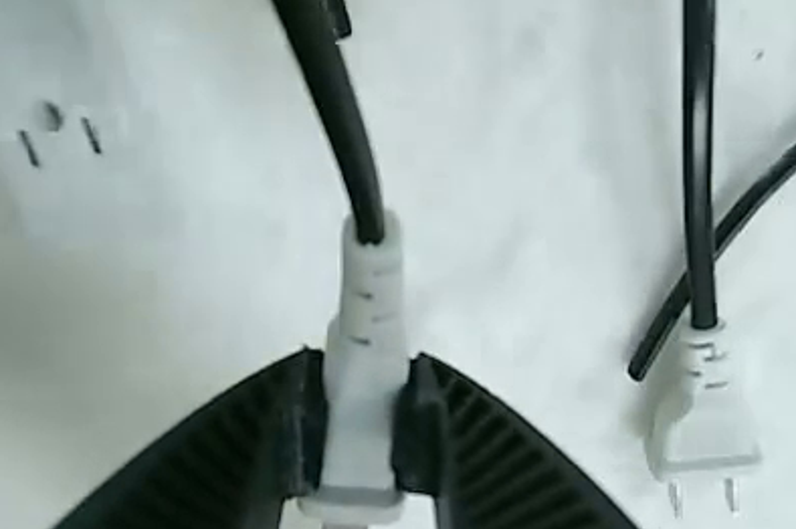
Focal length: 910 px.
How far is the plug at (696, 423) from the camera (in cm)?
18.4
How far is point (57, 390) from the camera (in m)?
0.205
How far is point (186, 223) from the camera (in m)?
0.182
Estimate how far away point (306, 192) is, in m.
0.178
